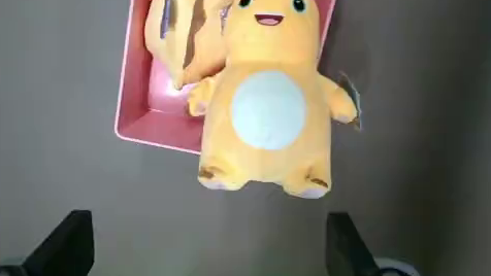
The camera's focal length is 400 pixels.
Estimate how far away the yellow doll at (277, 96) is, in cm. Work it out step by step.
True size ≈ 22.2 cm
Edge pixels: (243, 186), (314, 0)
Apparent size = √((314 − 243)² + (186 − 0)²) = 199 px
Distance from the camera = focal length × true size ÷ apparent size = 400 × 22.2 ÷ 199 = 44.6 cm
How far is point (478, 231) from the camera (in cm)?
65.9
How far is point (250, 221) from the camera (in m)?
0.671
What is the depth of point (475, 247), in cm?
66.8
